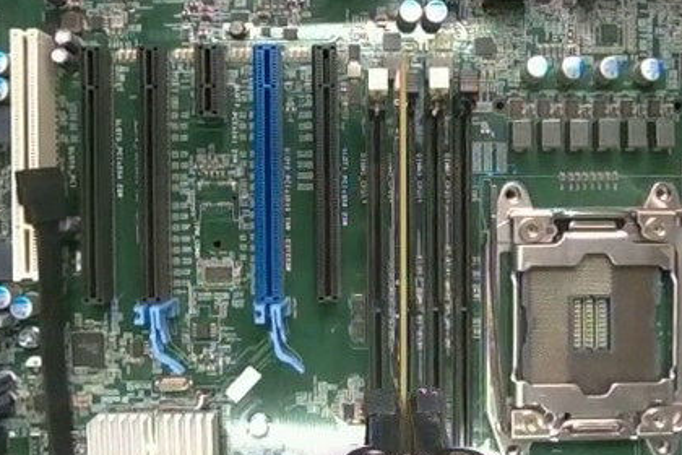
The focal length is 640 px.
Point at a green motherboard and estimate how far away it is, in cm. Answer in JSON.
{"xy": [453, 153], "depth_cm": 23.0}
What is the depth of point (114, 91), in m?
0.23
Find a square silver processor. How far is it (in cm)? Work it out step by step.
Location: (598, 312)
Edges: (589, 211), (591, 440)
Apparent size = √((591 - 589)² + (440 - 211)²) = 229 px
True size ≈ 8.3 cm
Distance = focal length · true size / apparent size = 640 · 8.3 / 229 = 23.2 cm
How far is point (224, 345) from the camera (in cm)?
23.1
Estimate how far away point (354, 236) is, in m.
0.23
